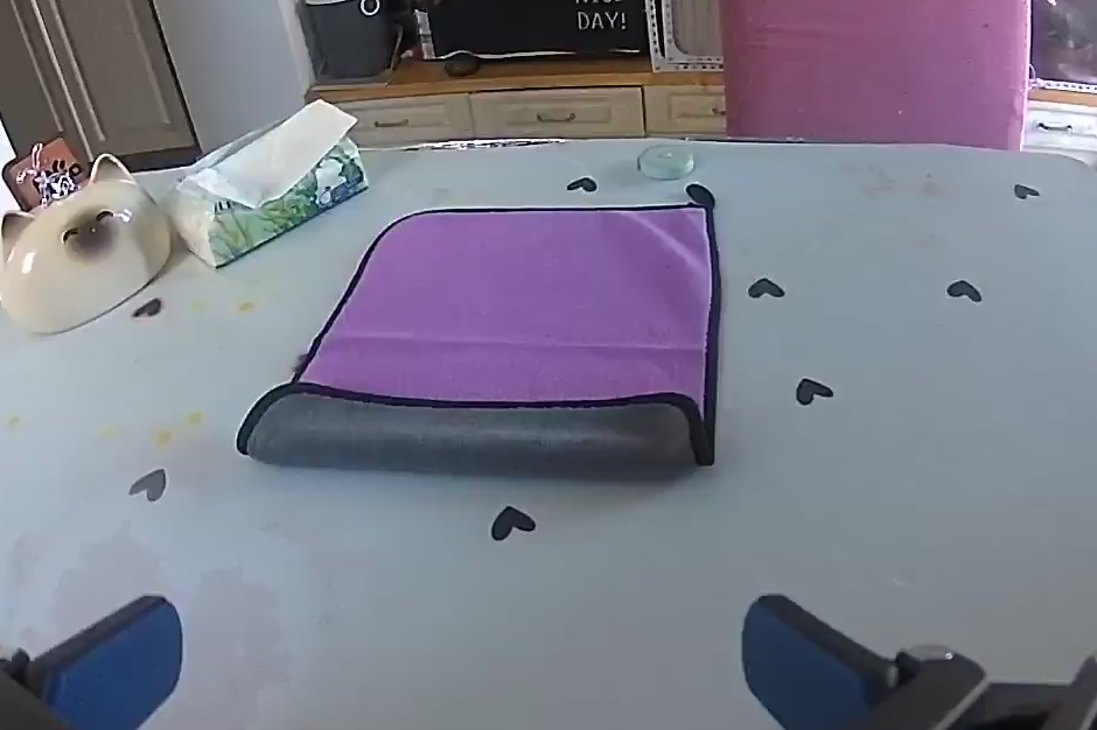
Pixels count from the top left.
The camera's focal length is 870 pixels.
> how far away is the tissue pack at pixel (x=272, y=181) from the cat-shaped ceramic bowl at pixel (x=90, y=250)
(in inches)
7.1
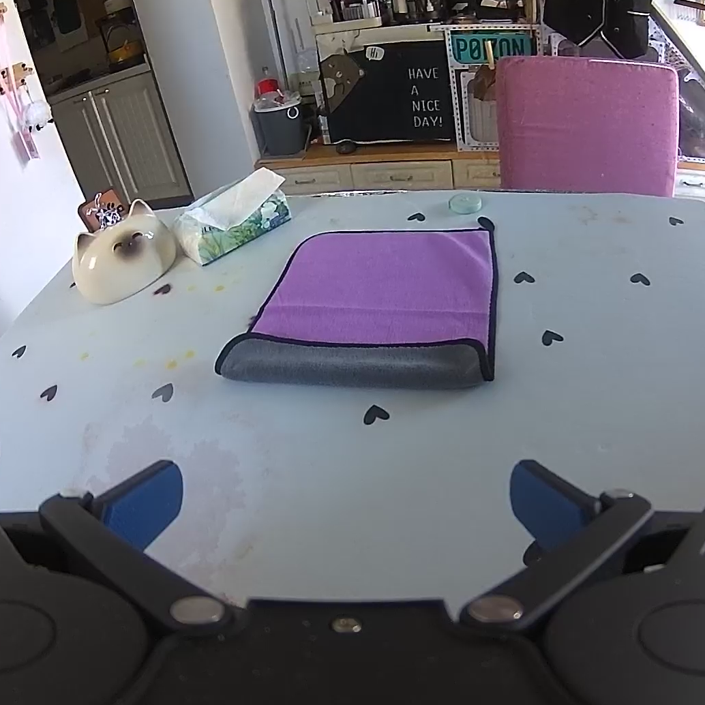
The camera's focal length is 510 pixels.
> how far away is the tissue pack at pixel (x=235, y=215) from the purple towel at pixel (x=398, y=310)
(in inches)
13.1
